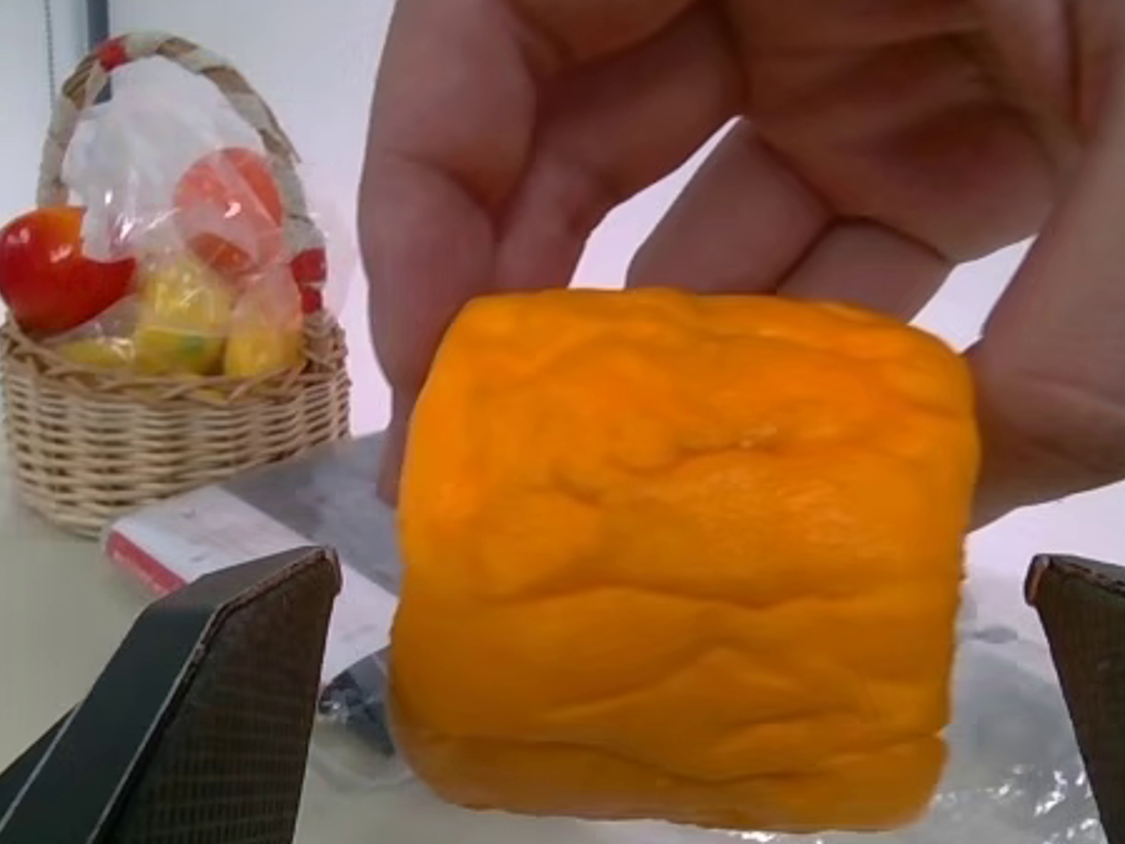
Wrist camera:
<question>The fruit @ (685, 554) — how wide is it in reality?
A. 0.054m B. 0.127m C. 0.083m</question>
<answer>A</answer>
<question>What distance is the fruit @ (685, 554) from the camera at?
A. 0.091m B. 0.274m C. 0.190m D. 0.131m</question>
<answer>A</answer>
